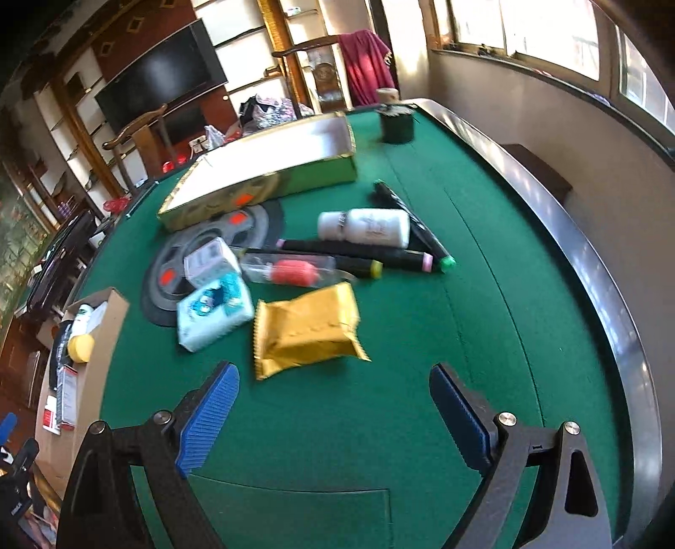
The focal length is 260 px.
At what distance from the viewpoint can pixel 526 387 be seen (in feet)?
0.440

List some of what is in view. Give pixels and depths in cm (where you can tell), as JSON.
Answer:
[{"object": "white bottle", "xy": [365, 228], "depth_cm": 21.3}, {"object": "round grey disc", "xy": [177, 270], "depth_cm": 29.1}, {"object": "dark green cup", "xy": [397, 123], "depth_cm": 33.0}, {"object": "gold foil packet", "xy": [308, 332], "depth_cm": 16.9}, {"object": "tissue pack", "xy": [213, 313], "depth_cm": 21.0}, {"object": "gold open box", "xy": [262, 169]}]

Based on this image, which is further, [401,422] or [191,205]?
[191,205]

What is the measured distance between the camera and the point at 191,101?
1.495 meters

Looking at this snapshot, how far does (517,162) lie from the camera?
27.4 centimetres

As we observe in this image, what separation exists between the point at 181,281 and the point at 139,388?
13.8cm

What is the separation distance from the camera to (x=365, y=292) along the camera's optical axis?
0.211 m

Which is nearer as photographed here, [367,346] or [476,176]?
[367,346]

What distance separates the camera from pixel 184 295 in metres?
0.259

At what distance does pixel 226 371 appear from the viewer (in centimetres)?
10.1

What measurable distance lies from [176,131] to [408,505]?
2643 mm

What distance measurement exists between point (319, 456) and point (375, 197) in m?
0.263

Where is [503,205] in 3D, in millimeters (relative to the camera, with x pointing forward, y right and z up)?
(236, 193, 98)

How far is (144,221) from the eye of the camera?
440 mm

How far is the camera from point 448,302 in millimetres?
188

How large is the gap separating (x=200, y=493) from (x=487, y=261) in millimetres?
308

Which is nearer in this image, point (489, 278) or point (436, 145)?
point (489, 278)

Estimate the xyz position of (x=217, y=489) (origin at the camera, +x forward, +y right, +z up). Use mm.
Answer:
(136, -86, -146)
